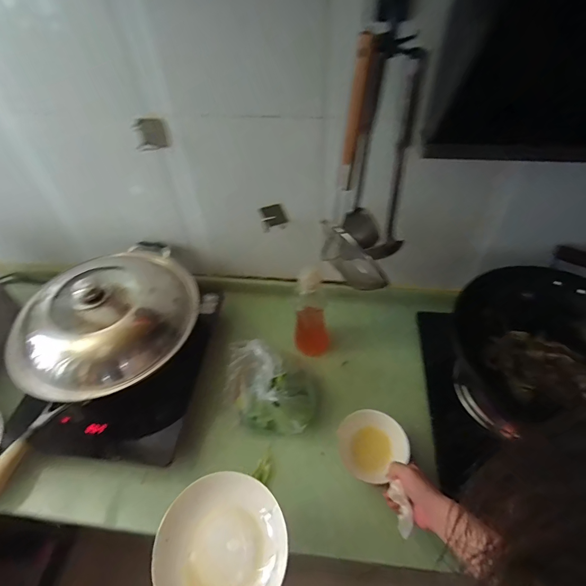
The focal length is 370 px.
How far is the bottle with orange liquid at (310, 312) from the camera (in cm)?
73.7
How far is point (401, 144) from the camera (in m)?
0.515
